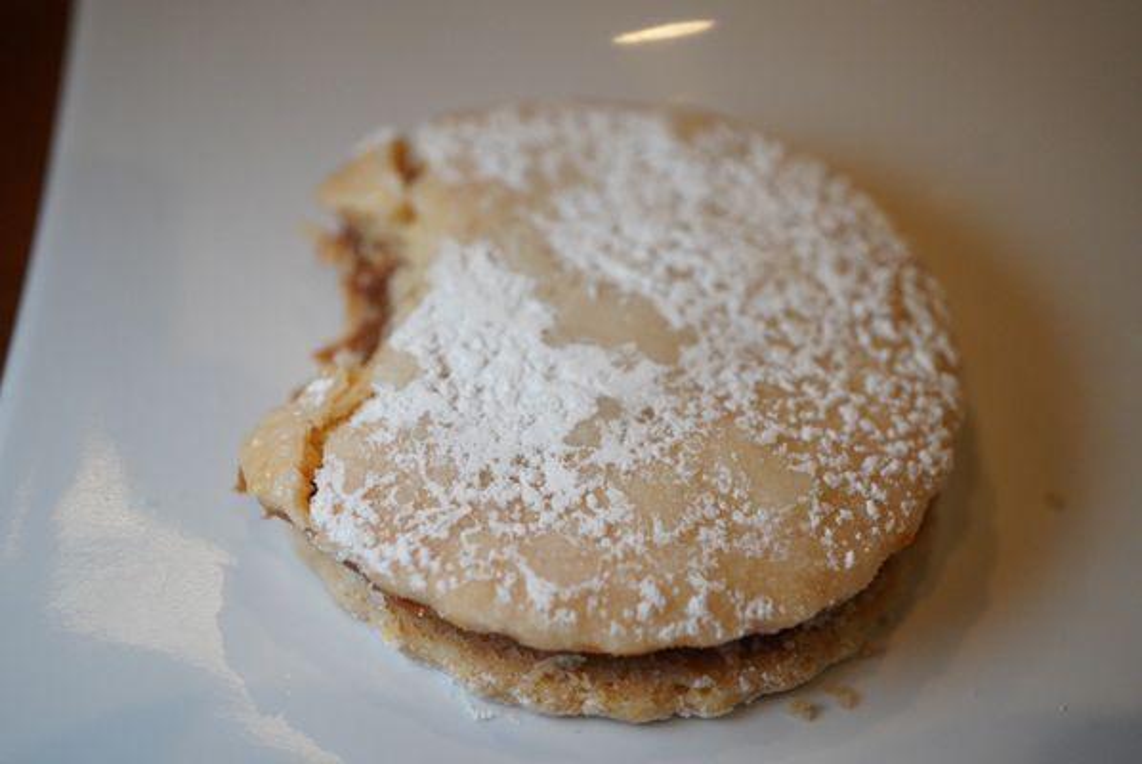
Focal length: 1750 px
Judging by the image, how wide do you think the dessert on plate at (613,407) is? About 62 mm.
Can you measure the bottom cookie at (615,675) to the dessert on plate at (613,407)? I get 26 mm.
